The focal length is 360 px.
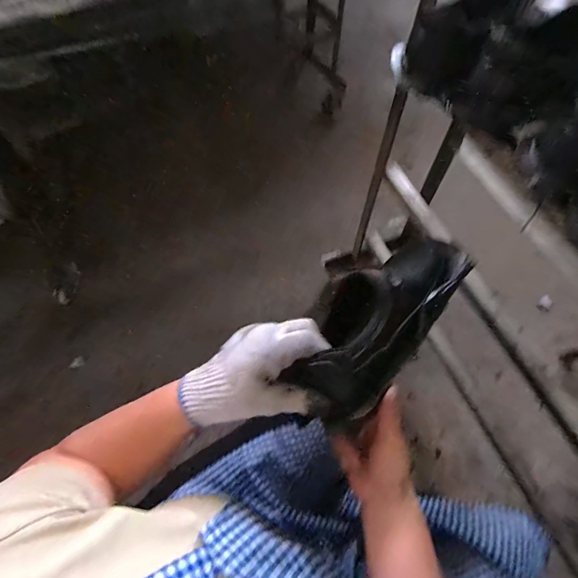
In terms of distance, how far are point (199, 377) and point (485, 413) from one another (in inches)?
41.68

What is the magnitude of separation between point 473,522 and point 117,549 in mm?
521

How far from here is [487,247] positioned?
3.876 ft

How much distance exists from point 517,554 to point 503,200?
0.600 meters

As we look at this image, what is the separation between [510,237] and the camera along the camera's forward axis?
1.134 metres

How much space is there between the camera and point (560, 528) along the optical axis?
0.951 metres

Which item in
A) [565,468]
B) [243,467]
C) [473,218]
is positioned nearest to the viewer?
[243,467]

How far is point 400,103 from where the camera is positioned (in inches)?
25.76

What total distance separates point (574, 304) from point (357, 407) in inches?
43.10

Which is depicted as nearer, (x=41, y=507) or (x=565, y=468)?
(x=41, y=507)

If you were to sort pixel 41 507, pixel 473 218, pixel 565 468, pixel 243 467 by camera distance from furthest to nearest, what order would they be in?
pixel 473 218
pixel 565 468
pixel 243 467
pixel 41 507

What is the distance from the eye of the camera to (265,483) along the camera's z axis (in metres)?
0.510

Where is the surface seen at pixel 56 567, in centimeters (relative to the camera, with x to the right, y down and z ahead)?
(-14.2, 17.0, 21.8)

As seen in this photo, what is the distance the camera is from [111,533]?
0.256 m

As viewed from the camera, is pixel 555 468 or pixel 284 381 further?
pixel 555 468

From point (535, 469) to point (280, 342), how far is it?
1.063m

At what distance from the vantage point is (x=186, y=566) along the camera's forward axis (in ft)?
0.827

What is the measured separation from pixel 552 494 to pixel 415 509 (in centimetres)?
91.0

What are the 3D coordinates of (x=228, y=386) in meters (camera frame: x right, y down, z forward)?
(-0.055, 0.089, 0.324)

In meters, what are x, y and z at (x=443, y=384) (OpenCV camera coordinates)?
(0.444, 0.274, 1.026)

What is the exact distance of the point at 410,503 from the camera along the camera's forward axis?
36.6cm

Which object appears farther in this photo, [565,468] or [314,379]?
[565,468]

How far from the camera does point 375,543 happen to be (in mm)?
367
